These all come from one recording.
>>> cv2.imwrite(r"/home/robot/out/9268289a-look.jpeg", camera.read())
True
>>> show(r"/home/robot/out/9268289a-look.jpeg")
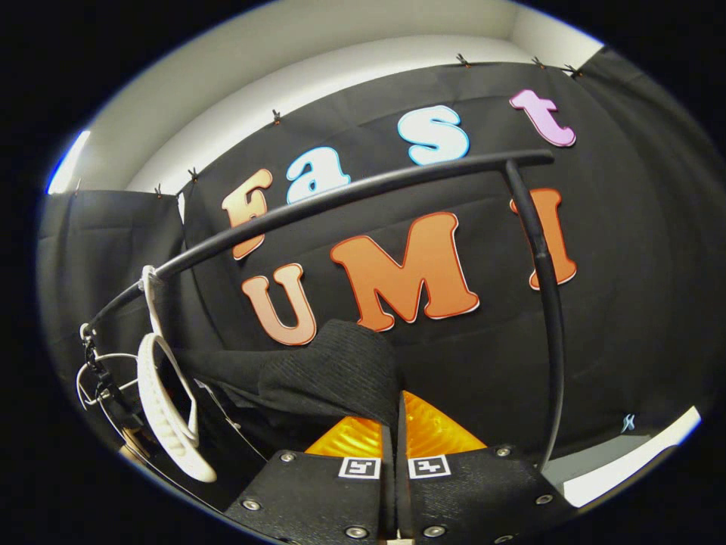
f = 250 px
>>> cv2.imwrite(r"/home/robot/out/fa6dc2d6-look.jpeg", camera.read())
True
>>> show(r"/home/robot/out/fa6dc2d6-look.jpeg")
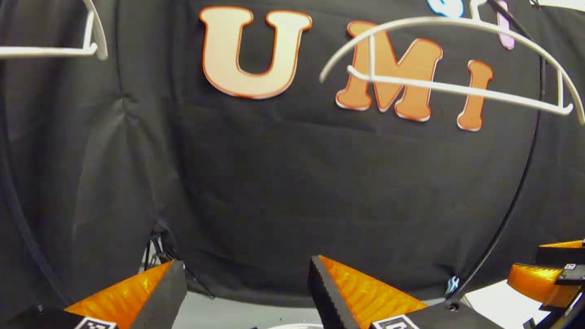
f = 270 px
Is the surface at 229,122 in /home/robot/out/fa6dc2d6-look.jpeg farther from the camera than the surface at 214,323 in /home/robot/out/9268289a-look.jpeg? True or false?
false
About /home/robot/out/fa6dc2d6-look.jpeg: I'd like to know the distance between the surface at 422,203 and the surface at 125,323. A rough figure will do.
42 in
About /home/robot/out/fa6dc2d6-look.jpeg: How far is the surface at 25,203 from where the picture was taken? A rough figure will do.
14 in
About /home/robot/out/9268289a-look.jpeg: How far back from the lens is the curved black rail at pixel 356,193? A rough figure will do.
8 in
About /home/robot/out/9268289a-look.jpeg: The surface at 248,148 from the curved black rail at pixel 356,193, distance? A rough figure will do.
42 in
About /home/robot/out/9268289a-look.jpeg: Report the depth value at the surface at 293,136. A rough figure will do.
32 in
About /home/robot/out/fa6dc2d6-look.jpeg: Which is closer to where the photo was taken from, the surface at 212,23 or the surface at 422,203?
the surface at 212,23
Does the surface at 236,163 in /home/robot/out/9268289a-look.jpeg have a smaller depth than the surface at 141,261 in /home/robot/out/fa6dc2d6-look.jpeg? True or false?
false
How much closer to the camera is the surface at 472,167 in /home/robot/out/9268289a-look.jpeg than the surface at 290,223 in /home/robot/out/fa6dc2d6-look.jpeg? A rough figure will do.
29 in
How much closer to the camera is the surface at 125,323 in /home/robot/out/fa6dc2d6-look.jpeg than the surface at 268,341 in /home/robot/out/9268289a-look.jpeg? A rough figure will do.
34 in
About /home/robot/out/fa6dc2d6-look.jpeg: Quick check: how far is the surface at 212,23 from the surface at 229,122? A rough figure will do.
14 in
